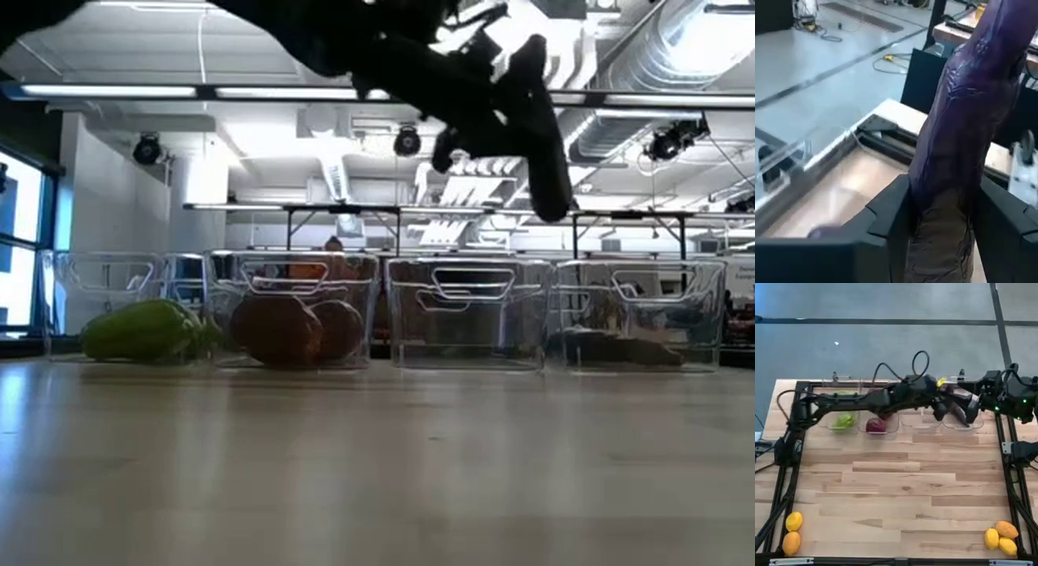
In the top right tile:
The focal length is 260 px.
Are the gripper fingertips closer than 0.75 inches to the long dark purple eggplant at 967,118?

No.

